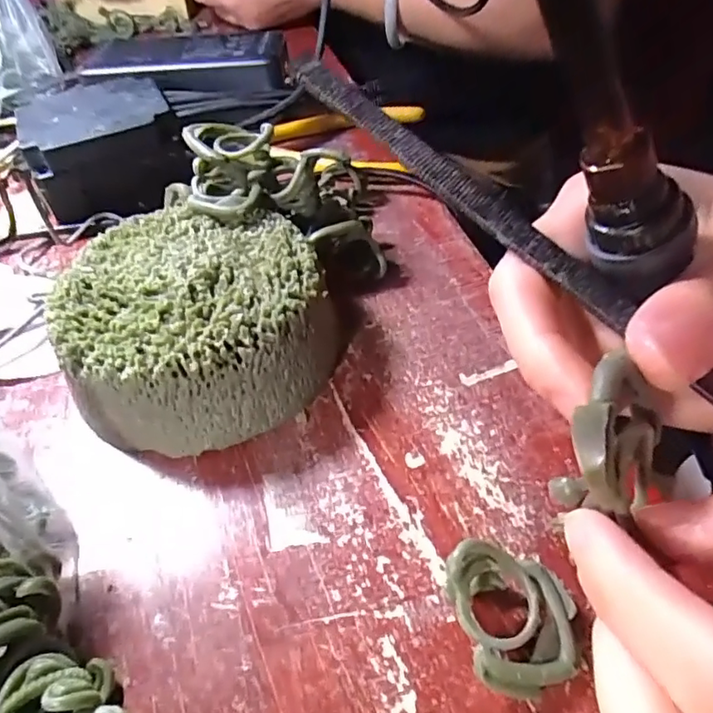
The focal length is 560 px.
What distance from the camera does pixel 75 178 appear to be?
0.29m

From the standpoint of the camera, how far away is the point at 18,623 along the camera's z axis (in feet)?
0.47

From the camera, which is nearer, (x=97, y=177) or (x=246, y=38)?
(x=97, y=177)

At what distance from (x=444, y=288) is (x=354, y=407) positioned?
0.08 m

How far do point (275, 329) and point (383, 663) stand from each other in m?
0.11

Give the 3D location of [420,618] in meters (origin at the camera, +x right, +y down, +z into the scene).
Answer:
(0.018, 0.076, 0.161)

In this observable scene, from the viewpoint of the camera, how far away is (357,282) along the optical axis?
0.26 metres

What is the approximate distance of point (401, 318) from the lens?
0.815 feet

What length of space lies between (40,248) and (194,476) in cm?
18.4

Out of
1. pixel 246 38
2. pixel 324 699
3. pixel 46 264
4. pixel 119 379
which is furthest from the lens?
pixel 246 38

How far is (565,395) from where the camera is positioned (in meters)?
0.12

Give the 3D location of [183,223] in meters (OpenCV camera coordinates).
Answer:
(-0.072, -0.055, 0.230)

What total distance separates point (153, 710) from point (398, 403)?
123 millimetres

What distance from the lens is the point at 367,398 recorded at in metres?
0.22

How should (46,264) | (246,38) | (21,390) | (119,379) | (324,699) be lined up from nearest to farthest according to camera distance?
(324,699)
(119,379)
(21,390)
(46,264)
(246,38)

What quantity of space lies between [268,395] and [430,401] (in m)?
0.06

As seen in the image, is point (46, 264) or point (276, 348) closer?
point (276, 348)

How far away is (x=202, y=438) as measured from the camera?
0.20 meters

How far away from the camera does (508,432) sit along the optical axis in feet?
0.66

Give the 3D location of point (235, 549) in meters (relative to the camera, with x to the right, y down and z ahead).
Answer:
(-0.039, 0.062, 0.180)

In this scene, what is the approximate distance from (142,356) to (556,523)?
145 millimetres

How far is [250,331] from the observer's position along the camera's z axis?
189 mm
